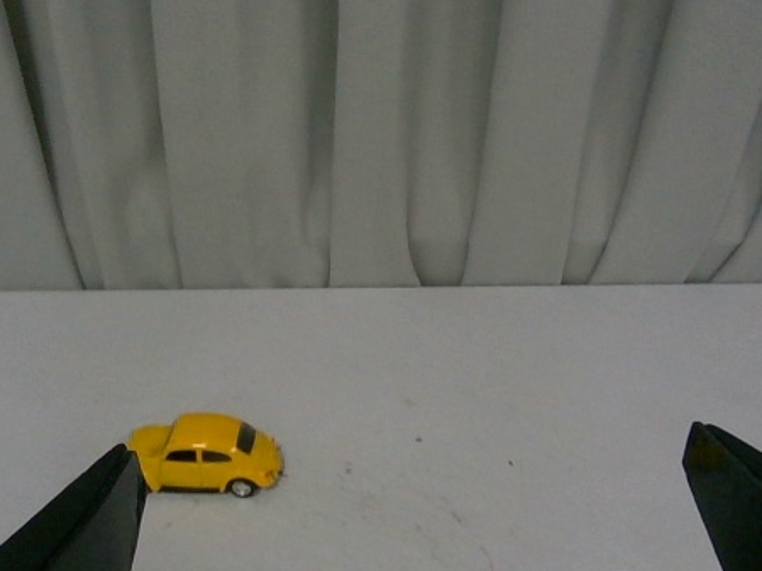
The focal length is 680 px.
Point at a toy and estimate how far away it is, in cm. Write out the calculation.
Pixel: (210, 451)
Opposite edges: (203, 491), (209, 415)
Apparent size = sqrt((209 - 203)^2 + (491 - 415)^2) = 76 px
Actual size ≈ 4.7 cm
Depth = focal length * actual size / apparent size = 680 * 4.7 / 76 = 42.1 cm
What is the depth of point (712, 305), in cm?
65.5
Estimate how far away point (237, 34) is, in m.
0.513
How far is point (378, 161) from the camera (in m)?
0.566
